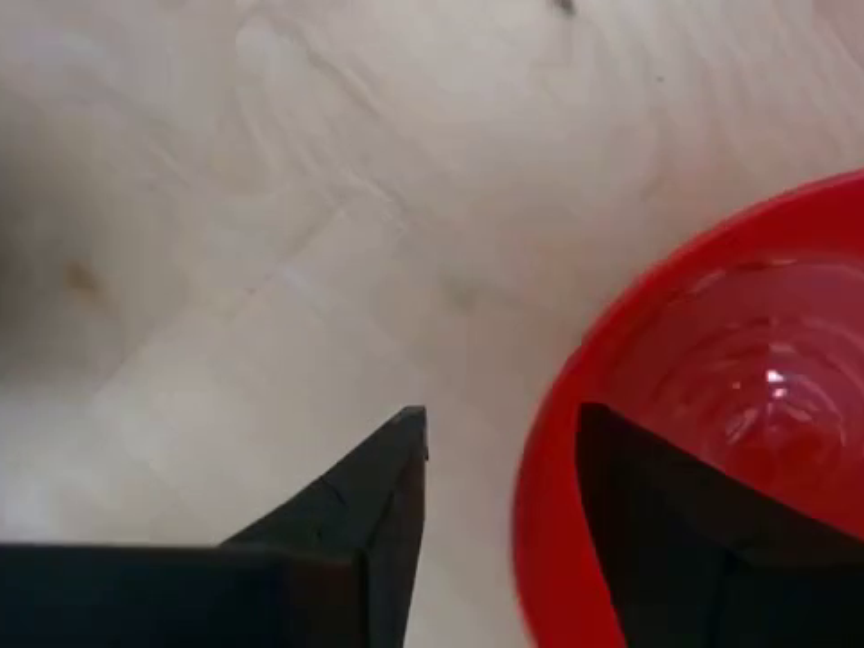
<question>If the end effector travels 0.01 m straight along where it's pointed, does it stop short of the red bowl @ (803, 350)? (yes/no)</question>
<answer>yes</answer>
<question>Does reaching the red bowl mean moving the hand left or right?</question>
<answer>right</answer>
